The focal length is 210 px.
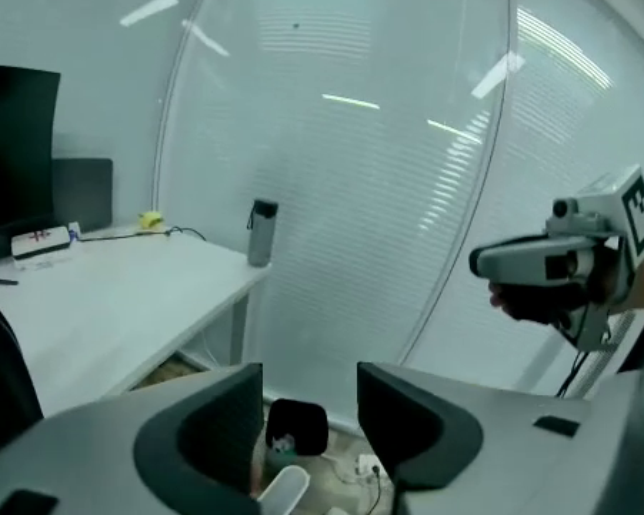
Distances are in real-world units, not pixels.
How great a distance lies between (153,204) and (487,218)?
1.269 m

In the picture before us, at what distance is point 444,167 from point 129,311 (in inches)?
33.75

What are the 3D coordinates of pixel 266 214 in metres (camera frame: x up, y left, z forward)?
(0.123, 0.159, 0.600)

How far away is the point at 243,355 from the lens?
2.429 feet

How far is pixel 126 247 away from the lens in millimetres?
516

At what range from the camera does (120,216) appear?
636mm

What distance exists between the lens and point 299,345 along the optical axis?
0.841m

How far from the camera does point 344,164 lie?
2.057 ft

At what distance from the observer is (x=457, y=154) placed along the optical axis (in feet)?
1.801

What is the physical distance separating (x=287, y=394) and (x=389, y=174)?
104.1 cm

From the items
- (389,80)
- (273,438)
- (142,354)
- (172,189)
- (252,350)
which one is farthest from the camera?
(252,350)

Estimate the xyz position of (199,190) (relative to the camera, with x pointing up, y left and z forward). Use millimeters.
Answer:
(262, 476, 749)

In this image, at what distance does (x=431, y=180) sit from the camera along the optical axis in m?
0.587

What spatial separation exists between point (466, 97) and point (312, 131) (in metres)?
0.491

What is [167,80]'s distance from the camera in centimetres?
60.2

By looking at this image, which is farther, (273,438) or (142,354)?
(273,438)

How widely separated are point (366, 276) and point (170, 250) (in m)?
0.635

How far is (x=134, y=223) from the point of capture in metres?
0.683

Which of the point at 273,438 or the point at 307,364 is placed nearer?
the point at 273,438

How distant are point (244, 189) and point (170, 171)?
383 mm

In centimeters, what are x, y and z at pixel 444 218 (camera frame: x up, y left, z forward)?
(11.9, -37.8, 60.8)

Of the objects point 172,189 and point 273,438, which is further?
point 172,189

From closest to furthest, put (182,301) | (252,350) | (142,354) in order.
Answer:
1. (142,354)
2. (182,301)
3. (252,350)
